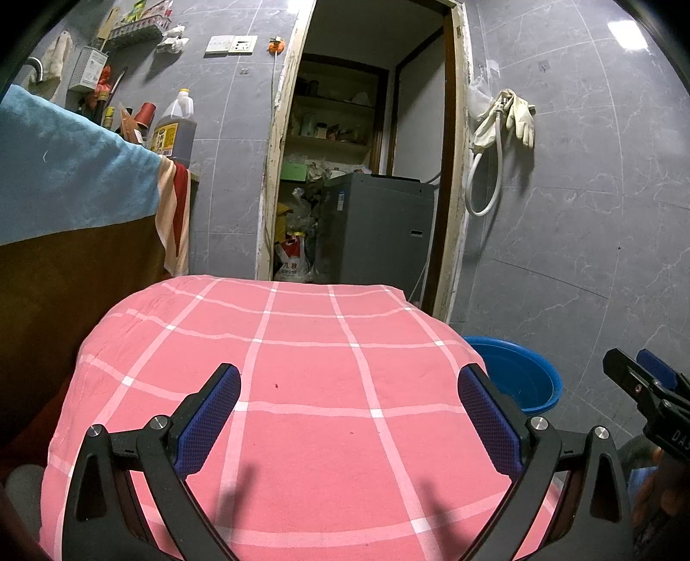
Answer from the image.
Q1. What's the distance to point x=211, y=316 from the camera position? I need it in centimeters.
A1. It's roughly 30.7 centimeters from the lens.

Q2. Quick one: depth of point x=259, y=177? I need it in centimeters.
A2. 72.1 centimeters from the camera.

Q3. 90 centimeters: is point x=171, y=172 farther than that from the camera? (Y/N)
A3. N.

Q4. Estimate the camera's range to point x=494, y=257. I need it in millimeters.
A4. Roughly 917 millimeters from the viewpoint.

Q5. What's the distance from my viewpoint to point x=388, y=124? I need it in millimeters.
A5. Depth: 1845 millimeters.

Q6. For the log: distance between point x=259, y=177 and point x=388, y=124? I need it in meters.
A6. I'd say 1.635 meters.

